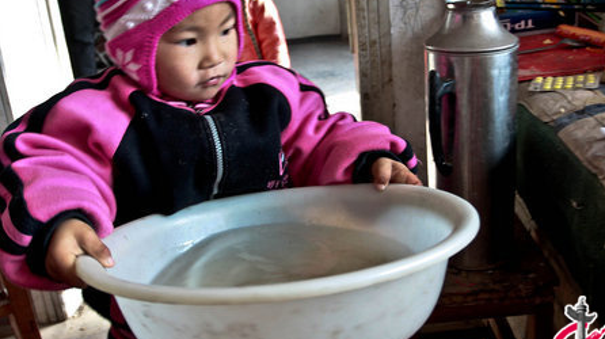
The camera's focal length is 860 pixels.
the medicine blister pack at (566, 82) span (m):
0.11
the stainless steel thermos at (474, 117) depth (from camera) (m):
1.17
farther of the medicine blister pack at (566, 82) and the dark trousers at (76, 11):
dark trousers
